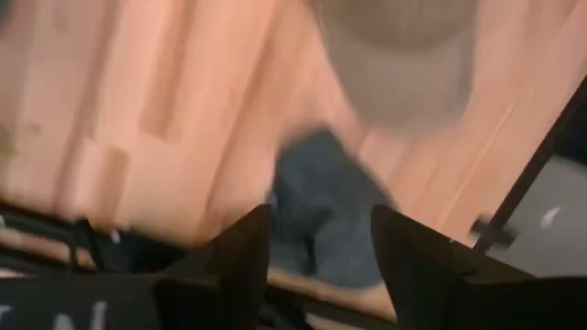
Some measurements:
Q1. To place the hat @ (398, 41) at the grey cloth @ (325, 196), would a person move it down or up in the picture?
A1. down

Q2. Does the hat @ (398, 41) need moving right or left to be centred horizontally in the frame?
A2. left

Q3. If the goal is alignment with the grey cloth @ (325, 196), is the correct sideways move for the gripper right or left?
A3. right

